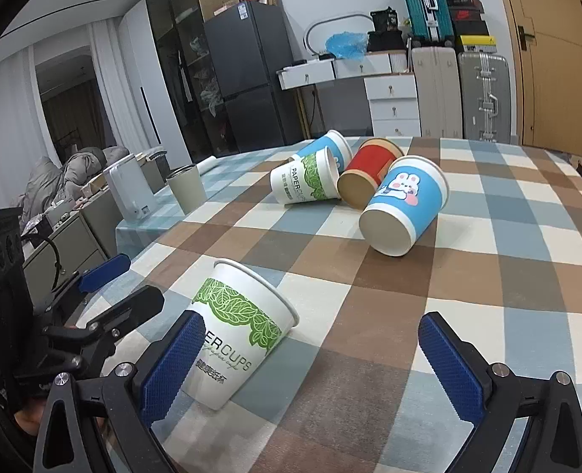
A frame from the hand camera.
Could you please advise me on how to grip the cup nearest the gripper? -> Gently, around its sides, without crushing it
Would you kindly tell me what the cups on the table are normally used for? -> Holding drinks
Please give distance of the spot at pixel x=362, y=111 from the spot at pixel x=459, y=314. I need it in cm. No need to be exact. -> about 235 centimeters
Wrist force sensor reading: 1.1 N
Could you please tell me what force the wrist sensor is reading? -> 1.1 N
What is the direct line distance between the leaf-print cup seen at x=241, y=331 and the spot at pixel x=362, y=61, in cm? No need to be exact. -> about 192 centimeters
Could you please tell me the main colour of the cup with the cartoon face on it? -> The cup with the cartoon face is mainly blue.
Which is nearer to the camera, would you say: the spot at pixel x=233, y=87 or the leaf-print cup seen at x=241, y=331? -> the leaf-print cup seen at x=241, y=331
Need the closer of the spot at pixel x=459, y=314 and the spot at pixel x=362, y=61 to the camera. -> the spot at pixel x=459, y=314
